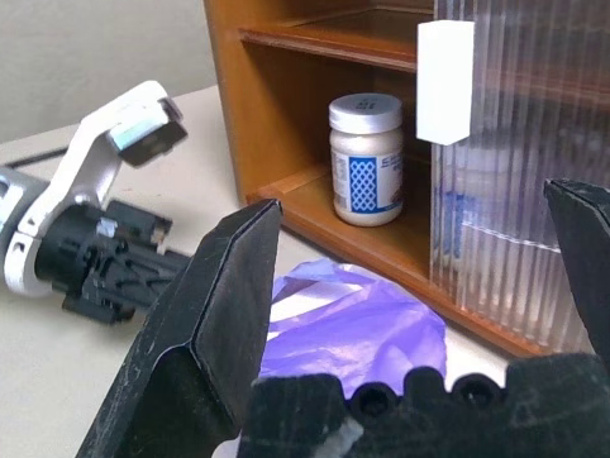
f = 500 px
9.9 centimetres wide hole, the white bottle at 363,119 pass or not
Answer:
yes
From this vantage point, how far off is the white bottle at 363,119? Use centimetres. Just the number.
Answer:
33.9
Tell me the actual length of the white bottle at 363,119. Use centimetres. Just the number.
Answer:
9.8
